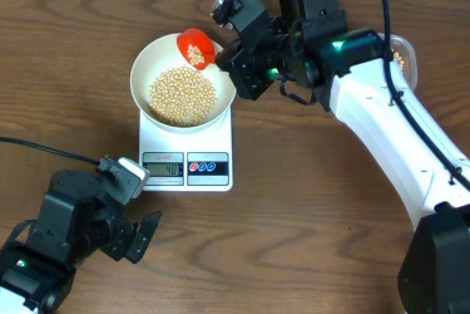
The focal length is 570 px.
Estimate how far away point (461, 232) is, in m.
0.437
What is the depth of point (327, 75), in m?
0.576
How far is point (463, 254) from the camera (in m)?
0.443
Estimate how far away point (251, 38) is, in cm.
74.0
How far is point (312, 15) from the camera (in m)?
0.623
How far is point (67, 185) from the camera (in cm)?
62.4
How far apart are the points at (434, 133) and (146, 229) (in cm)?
37.0
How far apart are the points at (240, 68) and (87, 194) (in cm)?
26.0
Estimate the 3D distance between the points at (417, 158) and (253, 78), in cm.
28.9
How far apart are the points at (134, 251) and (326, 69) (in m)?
0.342
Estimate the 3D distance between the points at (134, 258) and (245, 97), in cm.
25.7
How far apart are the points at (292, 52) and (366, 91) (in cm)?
14.7
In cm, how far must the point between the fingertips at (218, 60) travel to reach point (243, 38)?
8.3
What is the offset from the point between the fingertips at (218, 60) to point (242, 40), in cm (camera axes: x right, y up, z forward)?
2.2, 1.2, -8.2
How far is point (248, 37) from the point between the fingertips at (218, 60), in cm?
9.0
